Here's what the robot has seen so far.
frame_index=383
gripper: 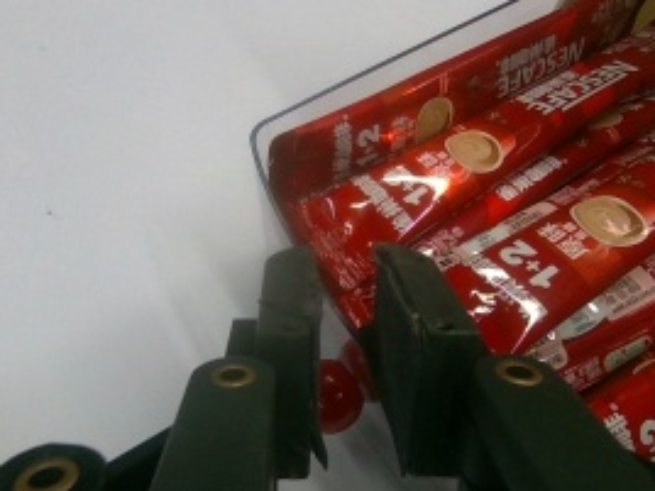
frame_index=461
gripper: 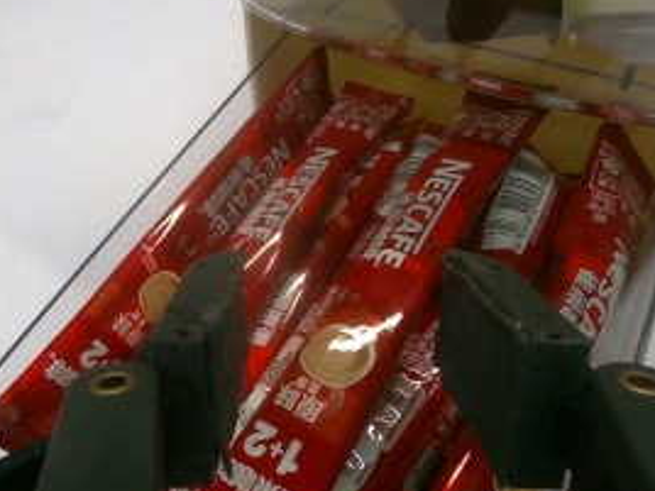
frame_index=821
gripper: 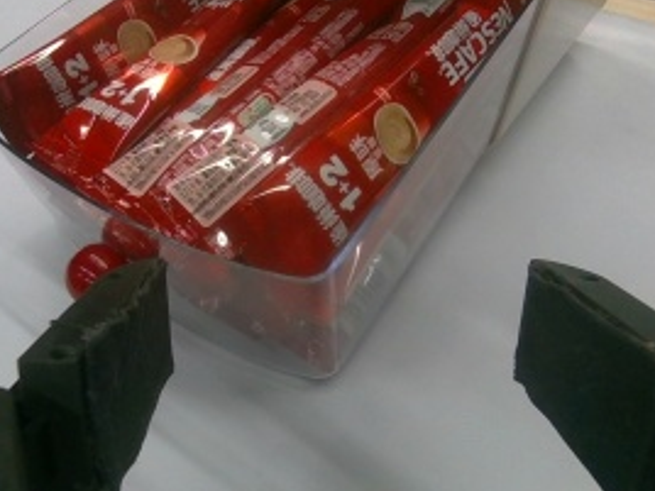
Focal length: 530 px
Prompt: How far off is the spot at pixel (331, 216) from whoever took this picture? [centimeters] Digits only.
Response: 12

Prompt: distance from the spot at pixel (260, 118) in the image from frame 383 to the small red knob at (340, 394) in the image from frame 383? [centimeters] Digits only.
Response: 15

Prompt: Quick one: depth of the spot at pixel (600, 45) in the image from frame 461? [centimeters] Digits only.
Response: 11

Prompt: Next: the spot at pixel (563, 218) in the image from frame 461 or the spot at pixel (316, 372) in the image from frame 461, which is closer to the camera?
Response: spot at pixel (316, 372) in the image from frame 461

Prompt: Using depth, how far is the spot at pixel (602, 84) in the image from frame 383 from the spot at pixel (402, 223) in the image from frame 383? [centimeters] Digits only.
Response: 8

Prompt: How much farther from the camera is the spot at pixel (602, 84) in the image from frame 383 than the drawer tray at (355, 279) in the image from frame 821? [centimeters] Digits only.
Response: 3

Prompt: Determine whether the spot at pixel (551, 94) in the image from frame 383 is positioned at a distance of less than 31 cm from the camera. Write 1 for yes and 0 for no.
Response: 1

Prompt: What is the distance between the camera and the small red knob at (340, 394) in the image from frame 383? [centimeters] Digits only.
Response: 10

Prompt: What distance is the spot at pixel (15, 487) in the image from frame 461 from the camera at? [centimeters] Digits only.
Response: 6

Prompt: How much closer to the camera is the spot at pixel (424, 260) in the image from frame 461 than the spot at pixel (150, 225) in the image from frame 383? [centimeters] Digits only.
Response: 6

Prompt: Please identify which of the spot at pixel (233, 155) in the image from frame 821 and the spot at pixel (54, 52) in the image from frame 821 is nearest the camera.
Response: spot at pixel (233, 155) in the image from frame 821

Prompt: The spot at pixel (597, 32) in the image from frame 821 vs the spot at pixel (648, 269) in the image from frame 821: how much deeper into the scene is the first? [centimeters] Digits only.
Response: 12

